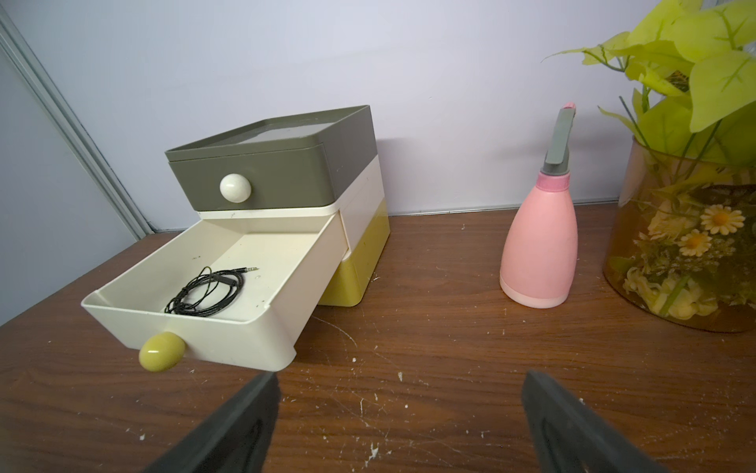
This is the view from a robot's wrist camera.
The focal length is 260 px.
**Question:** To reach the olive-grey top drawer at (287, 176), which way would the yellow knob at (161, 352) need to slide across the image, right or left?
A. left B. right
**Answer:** B. right

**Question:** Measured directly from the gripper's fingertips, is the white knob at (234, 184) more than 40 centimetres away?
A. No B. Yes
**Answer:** A. No

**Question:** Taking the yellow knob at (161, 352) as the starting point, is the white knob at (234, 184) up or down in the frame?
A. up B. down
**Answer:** A. up

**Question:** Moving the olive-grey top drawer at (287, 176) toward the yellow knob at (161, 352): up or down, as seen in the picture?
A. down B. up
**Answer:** A. down

